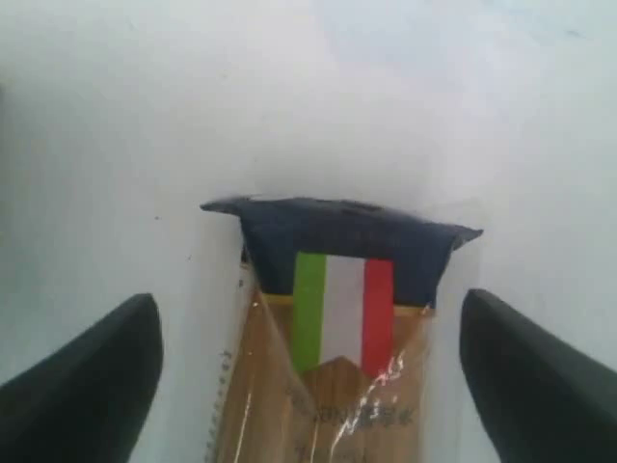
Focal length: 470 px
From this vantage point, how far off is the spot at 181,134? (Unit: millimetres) 181 millimetres.
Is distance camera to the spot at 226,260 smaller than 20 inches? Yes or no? Yes.
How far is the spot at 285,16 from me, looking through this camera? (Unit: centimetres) 18.8 centimetres.
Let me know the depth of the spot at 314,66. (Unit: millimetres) 187 millimetres.
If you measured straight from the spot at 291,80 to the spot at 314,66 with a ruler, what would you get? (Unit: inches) 0.4 inches.
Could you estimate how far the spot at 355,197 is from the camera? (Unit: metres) 0.183 metres.
